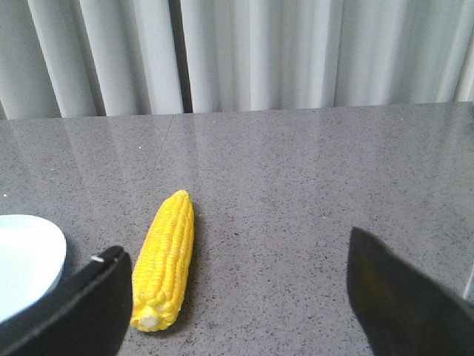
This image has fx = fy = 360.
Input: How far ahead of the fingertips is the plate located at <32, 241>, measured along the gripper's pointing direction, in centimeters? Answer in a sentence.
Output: The gripper's remaining advance to be level with the plate located at <32, 241> is 25.1 centimetres.
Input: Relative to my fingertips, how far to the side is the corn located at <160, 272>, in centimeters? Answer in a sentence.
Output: To be in line with the corn located at <160, 272>, the fingertips should slide 6.5 centimetres left.
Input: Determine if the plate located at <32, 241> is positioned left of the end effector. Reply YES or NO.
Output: YES
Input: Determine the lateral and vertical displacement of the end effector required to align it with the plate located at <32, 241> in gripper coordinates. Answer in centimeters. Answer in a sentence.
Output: The sideways and vertical offset from the gripper's axis to the plate located at <32, 241> is 22.7 centimetres left and 14.5 centimetres down.
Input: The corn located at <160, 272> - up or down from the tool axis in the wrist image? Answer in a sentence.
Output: In the wrist camera image, pointing straight at the corn located at <160, 272> requires the gripper to move down.
